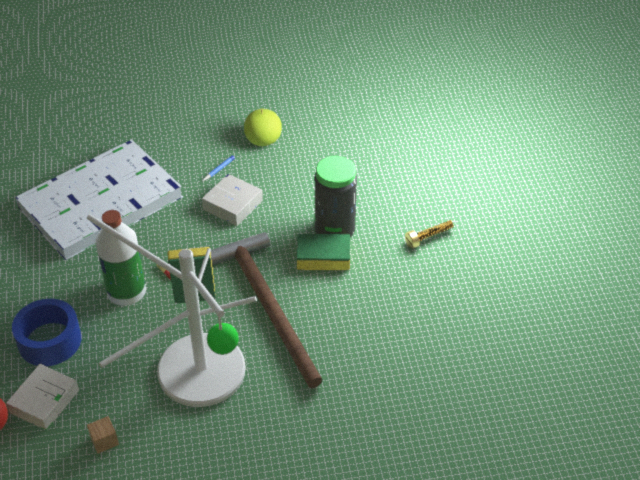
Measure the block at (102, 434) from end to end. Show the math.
Physical span: about 4.3 cm
Opposite edges: (97, 421), (108, 448)
Span in pixels = sqrt((108 - 97)^2 + (448 - 421)^2) = 29 px
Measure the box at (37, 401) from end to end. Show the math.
Physical span: about 8.8 cm
Opposite edges: (23, 419), (61, 374)
Span in pixels = sqrt((61 - 23)^2 + (419 - 374)^2) = 59 px
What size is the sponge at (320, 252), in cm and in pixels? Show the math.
Physical span: about 8.9 cm
Opposite edges: (297, 252), (349, 252)
Span in pixels = 349 - 297 = 52 px
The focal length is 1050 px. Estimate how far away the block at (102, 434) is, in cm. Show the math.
Distance from the camera = focal length * physical span / span in pixels = 1050 * 4.3 / 29 = 155.7 cm
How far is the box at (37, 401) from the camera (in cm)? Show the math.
Distance from the camera = focal length * physical span / span in pixels = 1050 * 8.8 / 59 = 156.6 cm
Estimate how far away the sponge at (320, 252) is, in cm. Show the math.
Distance from the camera = focal length * physical span / span in pixels = 1050 * 8.9 / 52 = 179.7 cm
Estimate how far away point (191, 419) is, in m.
1.61
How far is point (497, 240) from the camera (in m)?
1.87
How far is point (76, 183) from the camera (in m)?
1.93
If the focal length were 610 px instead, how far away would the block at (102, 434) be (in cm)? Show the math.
Distance from the camera = focal length * physical span / span in pixels = 610 * 4.3 / 29 = 90.4 cm
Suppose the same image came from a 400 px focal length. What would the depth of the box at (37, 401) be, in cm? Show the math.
Distance from the camera = focal length * physical span / span in pixels = 400 * 8.8 / 59 = 59.7 cm
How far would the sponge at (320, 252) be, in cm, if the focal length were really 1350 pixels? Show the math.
Distance from the camera = focal length * physical span / span in pixels = 1350 * 8.9 / 52 = 231.1 cm
